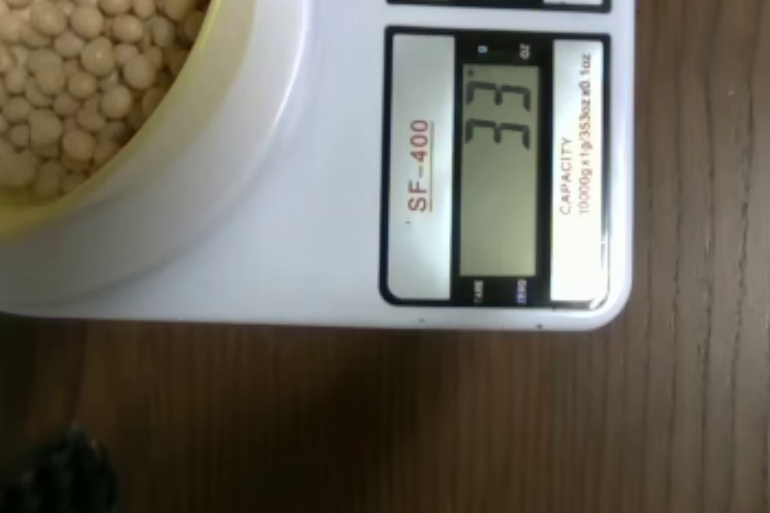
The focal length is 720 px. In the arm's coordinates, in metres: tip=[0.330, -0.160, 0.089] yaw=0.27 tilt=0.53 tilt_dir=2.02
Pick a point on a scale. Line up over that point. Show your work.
Scale: pixel (402, 178)
Spot straight below the gripper: (480, 366)
Offset right in the image ≈ -0.019 m
Offset up in the image ≈ 0.048 m
Image right, in the arm's axes = (cos(yaw), sin(yaw)) = (cos(0.27), sin(0.27)) = (0.964, 0.267)
Image up, in the arm's axes = (-sin(yaw), cos(yaw)) = (-0.267, 0.964)
Move = offset right * image right + offset up * image up = -0.019 * (0.964, 0.267) + 0.048 * (-0.267, 0.964) = (-0.031, 0.041) m
New position = tip + move = (0.330, -0.160) + (-0.031, 0.041) = (0.299, -0.119) m
Distance to move = sqrt((-0.031)^2 + 0.041^2) = 0.051 m
Lined up already (within 0.02 m)? 0.051 >= 0.02, so no
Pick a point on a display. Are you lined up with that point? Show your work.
Display: pixel (499, 86)
Spot straight below the gripper: (480, 366)
Offset right in the image ≈ 0.004 m
Offset up in the image ≈ 0.071 m
Image right, in the arm's axes = (cos(yaw), sin(yaw)) = (cos(0.27), sin(0.27)) = (0.964, 0.267)
Image up, in the arm's axes = (-sin(yaw), cos(yaw)) = (-0.267, 0.964)
Move = offset right * image right + offset up * image up = 0.004 * (0.964, 0.267) + 0.071 * (-0.267, 0.964) = (-0.015, 0.070) m
New position = tip + move = (0.330, -0.160) + (-0.015, 0.070) = (0.315, -0.090) m
Distance to move = sqrt((-0.015)^2 + 0.070^2) = 0.072 m
Lined up (within 0.02 m)? 0.072 >= 0.02, so no
